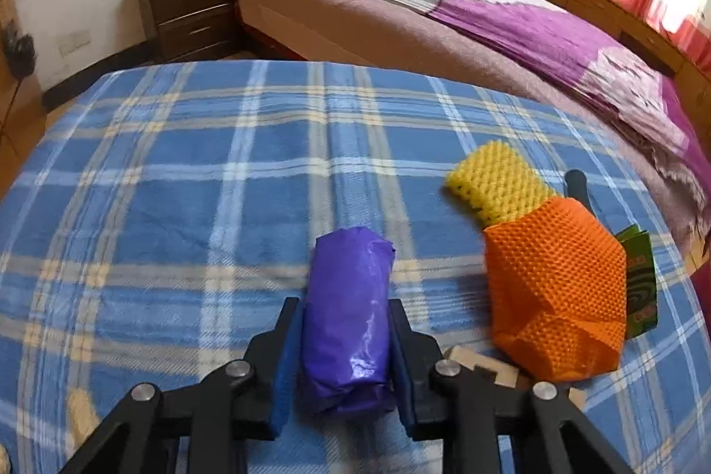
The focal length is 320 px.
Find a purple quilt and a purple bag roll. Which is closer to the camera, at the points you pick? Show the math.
Purple quilt: at (504, 17), depth ≈ 65.1 cm
Purple bag roll: at (346, 312), depth ≈ 10.4 cm
Compare the depths: 10.4 < 65.1
Closer to the camera: purple bag roll
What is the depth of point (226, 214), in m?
0.154
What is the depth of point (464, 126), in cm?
22.7
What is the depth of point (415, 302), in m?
0.138
